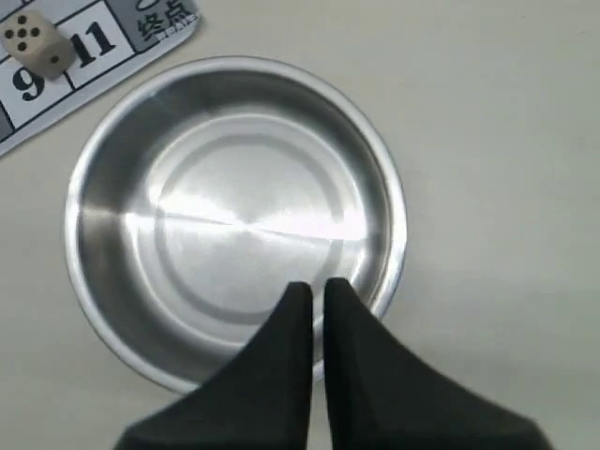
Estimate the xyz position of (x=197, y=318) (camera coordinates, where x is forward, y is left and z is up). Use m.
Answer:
(0.275, 0.060, -0.066)

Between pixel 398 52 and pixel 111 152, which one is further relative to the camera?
pixel 398 52

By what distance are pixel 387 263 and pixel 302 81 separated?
0.104m

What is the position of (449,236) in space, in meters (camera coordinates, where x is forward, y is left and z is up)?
(0.272, -0.088, -0.018)

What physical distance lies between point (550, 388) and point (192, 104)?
257 millimetres

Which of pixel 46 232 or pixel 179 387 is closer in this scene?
pixel 179 387

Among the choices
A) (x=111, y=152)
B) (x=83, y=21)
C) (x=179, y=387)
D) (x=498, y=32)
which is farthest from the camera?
(x=83, y=21)

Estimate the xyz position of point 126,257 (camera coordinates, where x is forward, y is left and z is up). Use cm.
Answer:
(27.4, 10.2, -3.0)

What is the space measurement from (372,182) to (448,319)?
3.58 inches

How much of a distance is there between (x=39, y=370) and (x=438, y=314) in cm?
24.0

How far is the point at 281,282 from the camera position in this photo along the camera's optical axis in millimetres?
275

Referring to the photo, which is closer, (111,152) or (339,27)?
(111,152)

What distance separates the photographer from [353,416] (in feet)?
0.202

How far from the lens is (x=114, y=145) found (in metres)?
0.254

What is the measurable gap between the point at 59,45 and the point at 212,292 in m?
0.173

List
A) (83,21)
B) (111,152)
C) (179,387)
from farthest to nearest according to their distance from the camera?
(83,21) → (111,152) → (179,387)

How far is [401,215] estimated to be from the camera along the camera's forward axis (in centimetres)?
23.7

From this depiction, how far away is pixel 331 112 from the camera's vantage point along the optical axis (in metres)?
0.247

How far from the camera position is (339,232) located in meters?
0.274

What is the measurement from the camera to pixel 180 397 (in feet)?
0.901

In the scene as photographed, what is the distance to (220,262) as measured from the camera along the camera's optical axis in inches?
10.99

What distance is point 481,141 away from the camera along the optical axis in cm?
27.5
